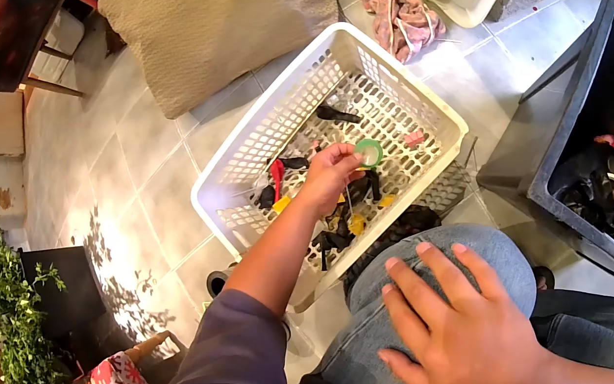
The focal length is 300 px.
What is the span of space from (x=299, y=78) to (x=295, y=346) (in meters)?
0.692

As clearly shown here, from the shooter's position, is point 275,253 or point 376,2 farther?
point 376,2

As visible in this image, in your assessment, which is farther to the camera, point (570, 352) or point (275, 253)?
point (275, 253)

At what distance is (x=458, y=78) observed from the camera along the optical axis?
616 mm

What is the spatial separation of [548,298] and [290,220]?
494mm

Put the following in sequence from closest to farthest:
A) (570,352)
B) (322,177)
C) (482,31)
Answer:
(570,352) → (322,177) → (482,31)

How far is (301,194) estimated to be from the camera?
1.615ft

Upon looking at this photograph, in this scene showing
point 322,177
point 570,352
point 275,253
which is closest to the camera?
point 570,352

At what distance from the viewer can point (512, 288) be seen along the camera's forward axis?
0.200m

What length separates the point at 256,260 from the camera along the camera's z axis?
1.414 ft

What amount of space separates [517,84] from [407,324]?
2.189ft

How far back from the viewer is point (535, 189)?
21.5cm

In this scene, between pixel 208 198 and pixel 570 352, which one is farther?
pixel 208 198

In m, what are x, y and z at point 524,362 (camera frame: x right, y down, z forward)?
(0.158, 0.139, 0.162)

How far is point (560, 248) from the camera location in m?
0.534

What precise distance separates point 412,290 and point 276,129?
50.2 cm

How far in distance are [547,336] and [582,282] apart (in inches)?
16.57

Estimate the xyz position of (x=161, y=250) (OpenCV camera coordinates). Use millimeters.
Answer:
(-521, 197, 958)

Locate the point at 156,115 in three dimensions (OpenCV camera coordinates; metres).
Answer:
(-0.542, -0.255, 0.940)

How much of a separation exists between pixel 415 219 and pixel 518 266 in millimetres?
441

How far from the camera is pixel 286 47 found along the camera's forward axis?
669 mm

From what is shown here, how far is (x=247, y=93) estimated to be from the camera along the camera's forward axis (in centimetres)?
82.1

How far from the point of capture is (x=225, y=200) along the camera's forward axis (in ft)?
2.280
